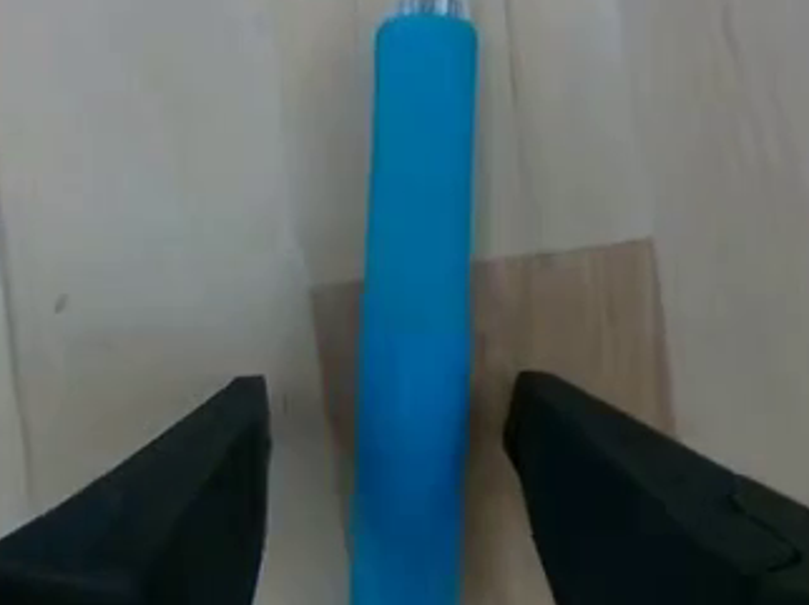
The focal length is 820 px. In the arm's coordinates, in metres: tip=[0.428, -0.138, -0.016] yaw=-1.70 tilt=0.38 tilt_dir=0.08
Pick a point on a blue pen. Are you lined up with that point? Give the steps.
Blue pen: pixel (418, 289)
Where the gripper would land: (405, 413)
Gap right in the image ~ 0.002 m
Gap up in the image ~ 0.016 m
Image right, in the arm's axes = (cos(yaw), sin(yaw)) = (cos(-1.70), sin(-1.70)) = (-0.129, -0.992)
Image up, in the arm's axes = (-sin(yaw), cos(yaw)) = (0.992, -0.129)
Move = gap right * image right + gap up * image up = 0.002 * (-0.129, -0.992) + 0.016 * (0.992, -0.129) = (0.016, -0.004) m
Target = tip + move = (0.428, -0.138) + (0.016, -0.004) = (0.444, -0.142) m
Length of the move = sqrt(0.016**2 + (-0.004)**2) = 0.016 m
Lined up (within 0.02 m)? 0.016 < 0.02, so yes
